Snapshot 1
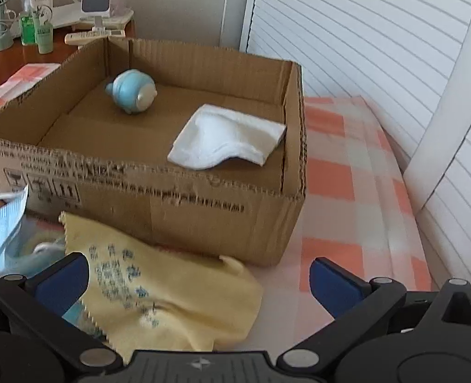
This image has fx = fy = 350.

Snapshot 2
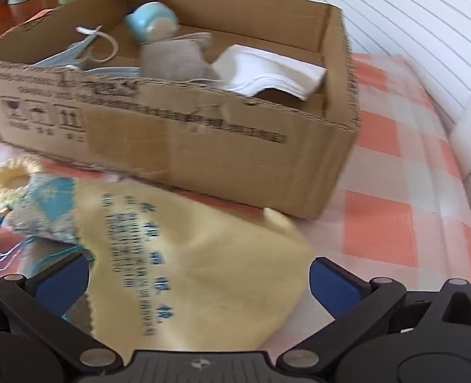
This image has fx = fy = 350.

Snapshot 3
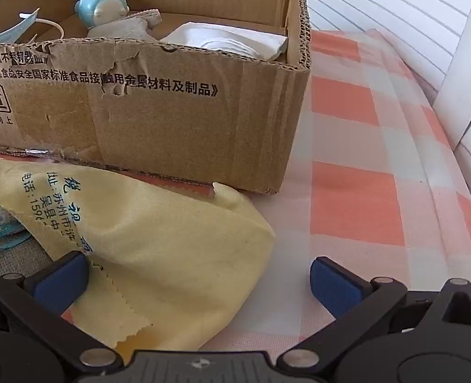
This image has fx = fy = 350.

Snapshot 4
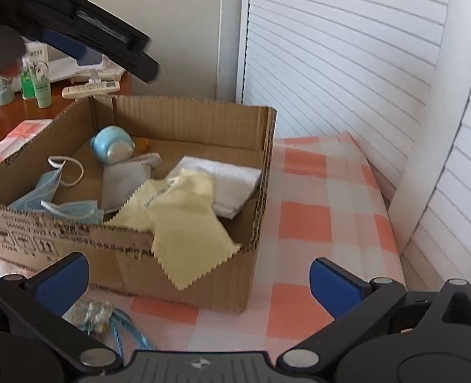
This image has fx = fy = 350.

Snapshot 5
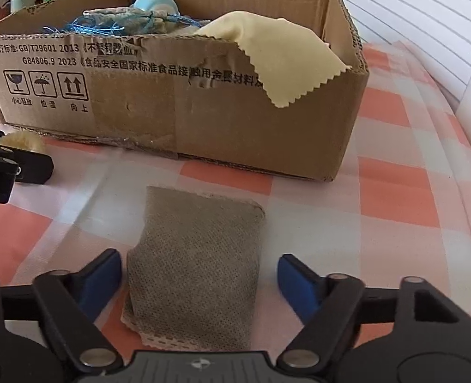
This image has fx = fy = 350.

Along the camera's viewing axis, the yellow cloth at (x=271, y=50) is 14.0 centimeters out.
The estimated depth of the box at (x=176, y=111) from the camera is 18.3 centimeters.
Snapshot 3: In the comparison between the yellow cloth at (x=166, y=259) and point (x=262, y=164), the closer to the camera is the yellow cloth at (x=166, y=259).
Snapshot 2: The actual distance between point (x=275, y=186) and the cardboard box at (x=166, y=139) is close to 6.6 centimeters.
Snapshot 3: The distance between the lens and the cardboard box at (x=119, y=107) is 14.9 centimeters.
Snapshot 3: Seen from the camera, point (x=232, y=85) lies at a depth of 13.4 centimeters.
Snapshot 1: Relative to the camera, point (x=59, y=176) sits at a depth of 21.7 centimeters.
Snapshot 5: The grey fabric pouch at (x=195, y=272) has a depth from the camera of 14.8 centimeters.
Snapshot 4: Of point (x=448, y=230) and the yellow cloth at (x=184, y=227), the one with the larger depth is point (x=448, y=230).
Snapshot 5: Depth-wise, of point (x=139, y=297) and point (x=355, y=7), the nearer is point (x=139, y=297).
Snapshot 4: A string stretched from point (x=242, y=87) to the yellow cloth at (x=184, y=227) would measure 85.8 centimeters.
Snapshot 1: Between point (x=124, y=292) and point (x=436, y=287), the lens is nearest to point (x=124, y=292).
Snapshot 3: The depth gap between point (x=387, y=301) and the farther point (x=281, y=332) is 4.7 centimeters.
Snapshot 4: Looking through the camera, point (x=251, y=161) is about 42.0 centimeters away.
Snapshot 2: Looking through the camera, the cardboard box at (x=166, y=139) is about 18.5 centimeters away.
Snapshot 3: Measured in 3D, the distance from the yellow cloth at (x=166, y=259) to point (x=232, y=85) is 7.6 centimeters.
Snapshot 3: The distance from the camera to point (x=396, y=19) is 37.2 centimeters.
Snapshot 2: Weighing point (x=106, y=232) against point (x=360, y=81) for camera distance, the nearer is point (x=106, y=232).
